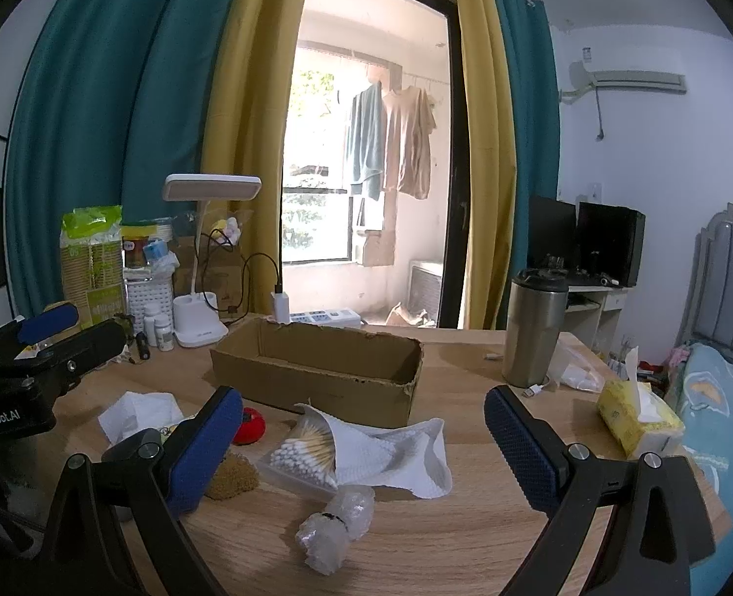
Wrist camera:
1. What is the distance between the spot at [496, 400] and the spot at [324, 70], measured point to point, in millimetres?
2198 millimetres
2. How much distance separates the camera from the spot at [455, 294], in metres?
1.42 metres
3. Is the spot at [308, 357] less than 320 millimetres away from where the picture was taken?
nope
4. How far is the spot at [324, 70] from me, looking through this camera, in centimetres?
160 centimetres
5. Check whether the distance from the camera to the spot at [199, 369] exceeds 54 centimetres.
nope
